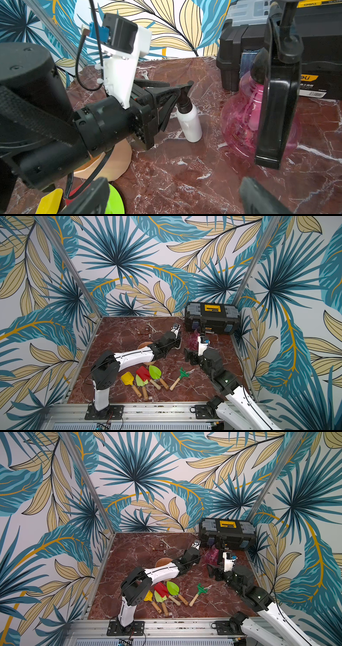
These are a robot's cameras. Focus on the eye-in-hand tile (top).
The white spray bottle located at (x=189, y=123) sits 32.9 cm from the camera.
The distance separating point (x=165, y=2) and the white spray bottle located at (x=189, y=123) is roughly 42.4 cm.
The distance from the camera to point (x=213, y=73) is 52.1 cm.
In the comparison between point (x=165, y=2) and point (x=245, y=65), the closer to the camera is point (x=245, y=65).
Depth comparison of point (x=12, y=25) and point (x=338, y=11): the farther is point (x=12, y=25).
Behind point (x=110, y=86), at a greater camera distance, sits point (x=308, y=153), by 11.1 cm.
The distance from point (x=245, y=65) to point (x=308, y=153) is 21.7 cm.
